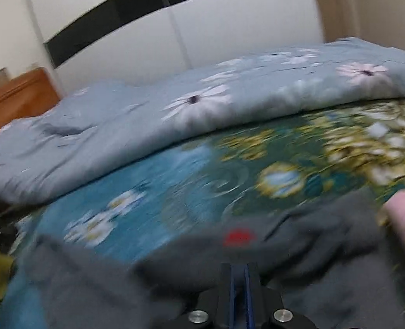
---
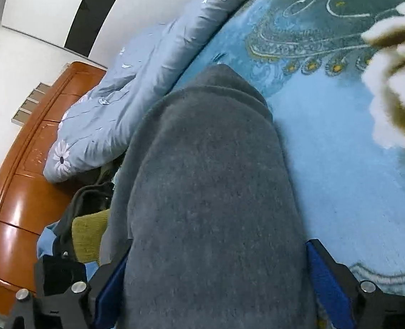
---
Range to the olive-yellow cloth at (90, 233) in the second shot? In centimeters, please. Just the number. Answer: 48
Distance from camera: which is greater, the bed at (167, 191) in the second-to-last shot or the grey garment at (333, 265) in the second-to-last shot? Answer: bed
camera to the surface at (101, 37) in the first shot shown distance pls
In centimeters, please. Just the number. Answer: 152
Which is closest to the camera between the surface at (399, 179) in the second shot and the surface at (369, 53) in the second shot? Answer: surface at (399, 179) in the second shot
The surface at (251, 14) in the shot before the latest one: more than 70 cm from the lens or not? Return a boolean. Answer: True
